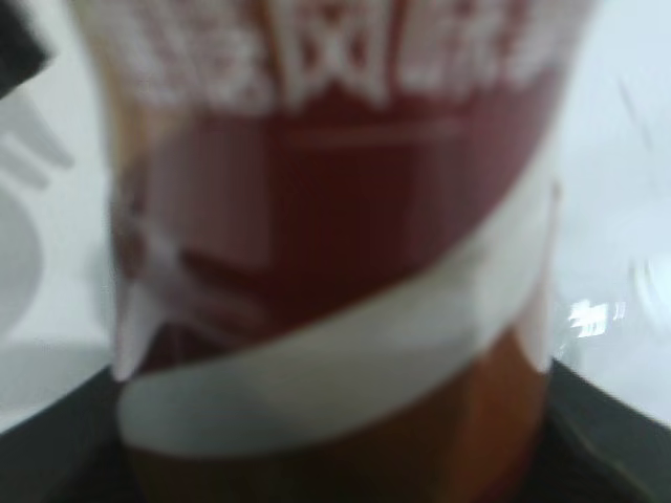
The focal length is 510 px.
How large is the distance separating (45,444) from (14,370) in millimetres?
132

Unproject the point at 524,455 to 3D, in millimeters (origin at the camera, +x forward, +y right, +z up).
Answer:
(74, 27, -32)

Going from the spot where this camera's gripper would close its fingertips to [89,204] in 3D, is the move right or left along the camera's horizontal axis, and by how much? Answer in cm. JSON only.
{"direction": "left", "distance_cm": 10.7}

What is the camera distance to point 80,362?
0.625 feet

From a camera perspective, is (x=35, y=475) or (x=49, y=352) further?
(x=49, y=352)

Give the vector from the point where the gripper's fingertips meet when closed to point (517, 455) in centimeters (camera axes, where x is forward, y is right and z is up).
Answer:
(-4.5, 2.8, -0.7)

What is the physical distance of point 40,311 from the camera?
0.630ft

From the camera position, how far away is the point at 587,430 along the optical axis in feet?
0.227

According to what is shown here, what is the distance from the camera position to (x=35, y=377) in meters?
0.179

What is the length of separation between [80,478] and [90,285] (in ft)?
0.539

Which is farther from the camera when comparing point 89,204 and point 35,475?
point 89,204

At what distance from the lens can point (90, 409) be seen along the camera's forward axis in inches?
3.02

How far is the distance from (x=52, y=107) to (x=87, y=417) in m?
0.211

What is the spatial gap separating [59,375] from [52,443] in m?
0.133

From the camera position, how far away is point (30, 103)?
0.775ft

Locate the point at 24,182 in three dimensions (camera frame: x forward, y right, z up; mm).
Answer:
(215, -130, 21)

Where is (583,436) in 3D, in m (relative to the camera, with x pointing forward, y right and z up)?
(0.067, 0.032, -0.027)

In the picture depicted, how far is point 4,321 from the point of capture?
0.602ft

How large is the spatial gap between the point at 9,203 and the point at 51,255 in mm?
27

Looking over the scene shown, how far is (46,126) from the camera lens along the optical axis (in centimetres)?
23.5

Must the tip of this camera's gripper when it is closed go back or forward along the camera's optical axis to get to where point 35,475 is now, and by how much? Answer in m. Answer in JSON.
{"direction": "back", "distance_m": 0.061}

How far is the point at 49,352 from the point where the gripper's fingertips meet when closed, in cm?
12.2

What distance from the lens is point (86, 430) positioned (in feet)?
0.233
